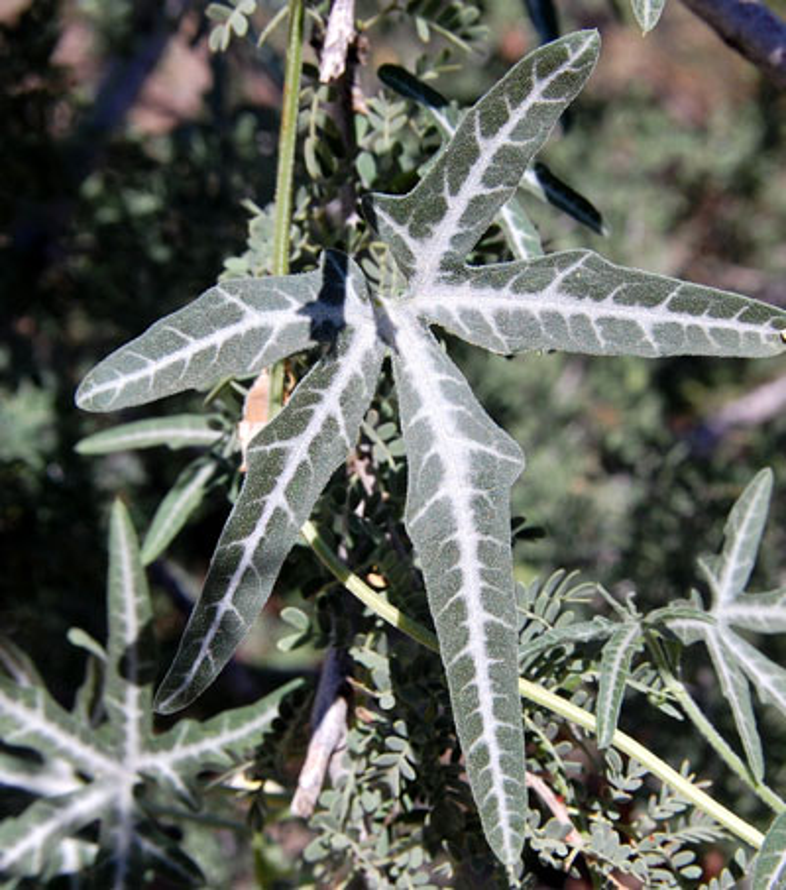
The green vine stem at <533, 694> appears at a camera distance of 213 mm.
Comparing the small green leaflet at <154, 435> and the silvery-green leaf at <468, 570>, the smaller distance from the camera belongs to the silvery-green leaf.
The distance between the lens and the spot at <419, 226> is 205 mm.
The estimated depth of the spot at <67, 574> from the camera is 362 mm.
